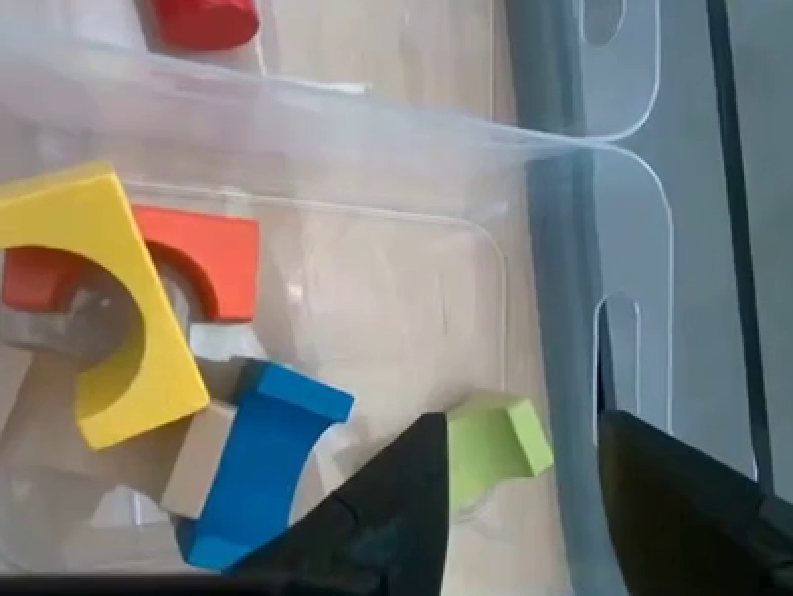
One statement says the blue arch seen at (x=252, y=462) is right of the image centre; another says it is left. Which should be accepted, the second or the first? the second
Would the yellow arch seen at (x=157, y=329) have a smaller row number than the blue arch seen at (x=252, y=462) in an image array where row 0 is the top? yes
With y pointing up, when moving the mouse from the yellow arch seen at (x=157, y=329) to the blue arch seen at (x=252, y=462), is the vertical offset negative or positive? negative
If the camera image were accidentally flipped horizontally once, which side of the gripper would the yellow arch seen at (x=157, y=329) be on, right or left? right
